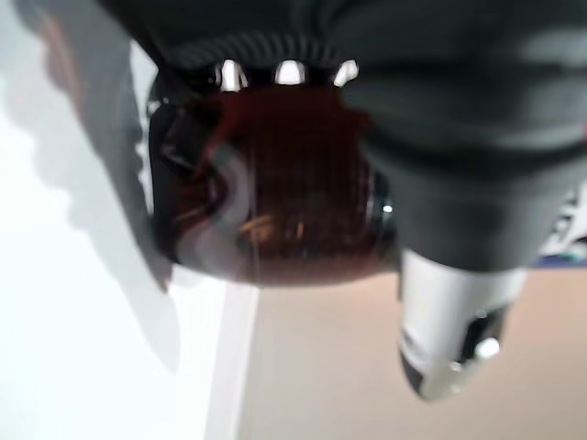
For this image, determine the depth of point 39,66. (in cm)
6.1 cm.

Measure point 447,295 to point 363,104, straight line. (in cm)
5.2 cm.

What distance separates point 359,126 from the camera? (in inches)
3.8 in.

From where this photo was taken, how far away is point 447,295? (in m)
0.075 m.

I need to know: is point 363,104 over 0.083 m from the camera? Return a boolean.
False

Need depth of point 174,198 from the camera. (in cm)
10.4 cm.

